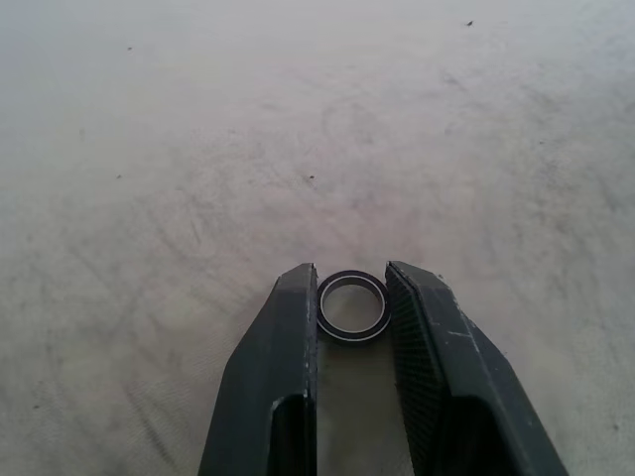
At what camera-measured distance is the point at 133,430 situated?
3.33 inches

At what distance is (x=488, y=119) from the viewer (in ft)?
0.500

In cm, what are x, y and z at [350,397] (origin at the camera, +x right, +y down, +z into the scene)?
(0.8, 3.5, 8.6)

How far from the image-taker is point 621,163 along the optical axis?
133mm

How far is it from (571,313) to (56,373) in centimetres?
13.0

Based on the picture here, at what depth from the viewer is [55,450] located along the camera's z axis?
0.083 m

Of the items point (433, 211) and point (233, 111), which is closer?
point (433, 211)

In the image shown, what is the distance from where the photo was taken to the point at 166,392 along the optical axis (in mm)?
90

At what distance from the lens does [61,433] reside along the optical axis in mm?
85

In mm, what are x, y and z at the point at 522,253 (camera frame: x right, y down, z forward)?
(60, 4, 110)

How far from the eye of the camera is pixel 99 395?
9.1 cm

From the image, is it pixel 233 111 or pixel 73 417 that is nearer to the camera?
pixel 73 417

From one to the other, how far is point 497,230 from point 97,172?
0.140 metres

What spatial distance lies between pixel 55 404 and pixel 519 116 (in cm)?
17.9

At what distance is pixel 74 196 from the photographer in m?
0.134

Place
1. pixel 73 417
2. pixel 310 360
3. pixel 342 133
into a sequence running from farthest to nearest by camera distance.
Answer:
pixel 342 133 > pixel 73 417 > pixel 310 360

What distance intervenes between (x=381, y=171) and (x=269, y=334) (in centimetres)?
8.4

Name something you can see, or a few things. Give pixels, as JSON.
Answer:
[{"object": "small black ring", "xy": [352, 308]}]
